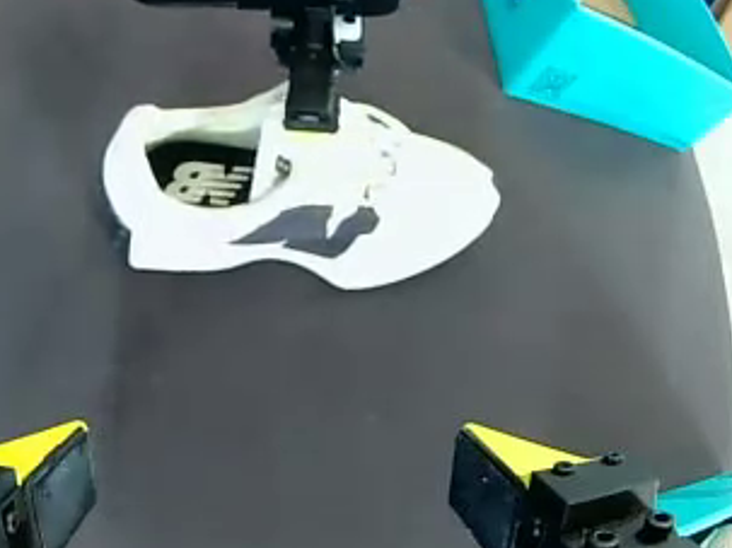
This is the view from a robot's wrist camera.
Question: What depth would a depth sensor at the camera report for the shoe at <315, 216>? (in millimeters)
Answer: ~305 mm.

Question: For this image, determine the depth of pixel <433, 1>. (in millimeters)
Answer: ~521 mm.

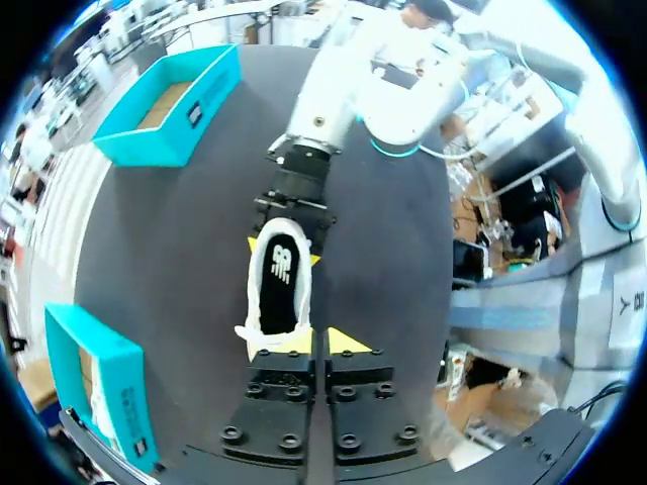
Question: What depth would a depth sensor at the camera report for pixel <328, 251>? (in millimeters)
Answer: ~396 mm.

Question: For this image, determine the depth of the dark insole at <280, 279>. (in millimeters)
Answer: ~336 mm.

